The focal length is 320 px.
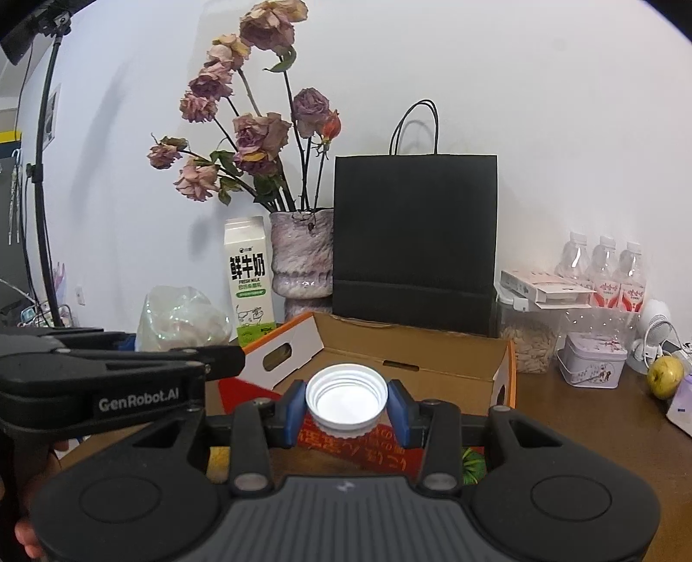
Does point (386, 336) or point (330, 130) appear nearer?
point (330, 130)

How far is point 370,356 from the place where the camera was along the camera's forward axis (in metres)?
0.517

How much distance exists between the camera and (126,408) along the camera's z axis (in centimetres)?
8.1

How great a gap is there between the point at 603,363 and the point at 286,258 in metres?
0.537

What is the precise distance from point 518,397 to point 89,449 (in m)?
0.581

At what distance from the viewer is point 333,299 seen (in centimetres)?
52.9

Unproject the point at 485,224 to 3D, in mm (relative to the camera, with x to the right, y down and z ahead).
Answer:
(188, -120, 398)

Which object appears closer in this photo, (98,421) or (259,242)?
(98,421)

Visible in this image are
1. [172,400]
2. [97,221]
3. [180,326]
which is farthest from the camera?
[97,221]

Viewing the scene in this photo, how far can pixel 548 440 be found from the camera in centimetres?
6.8

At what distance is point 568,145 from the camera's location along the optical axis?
40.1 cm

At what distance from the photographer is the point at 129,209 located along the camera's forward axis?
0.813m

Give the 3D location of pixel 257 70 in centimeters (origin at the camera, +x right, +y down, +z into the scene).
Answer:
(-20.0, -53.9, 54.6)

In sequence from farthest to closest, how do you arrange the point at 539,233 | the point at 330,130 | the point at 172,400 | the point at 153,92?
1. the point at 153,92
2. the point at 539,233
3. the point at 330,130
4. the point at 172,400

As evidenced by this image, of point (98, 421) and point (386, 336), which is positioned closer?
point (98, 421)

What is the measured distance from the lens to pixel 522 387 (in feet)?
1.359

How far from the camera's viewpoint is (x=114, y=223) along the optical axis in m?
0.862

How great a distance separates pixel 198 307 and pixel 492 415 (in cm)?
15.5

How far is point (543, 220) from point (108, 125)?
131.2cm

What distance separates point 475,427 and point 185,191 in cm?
49.0

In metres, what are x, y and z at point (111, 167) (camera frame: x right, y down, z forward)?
(-0.810, -0.499, 0.798)

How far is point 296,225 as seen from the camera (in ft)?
1.627

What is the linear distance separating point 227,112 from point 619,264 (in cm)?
87.4
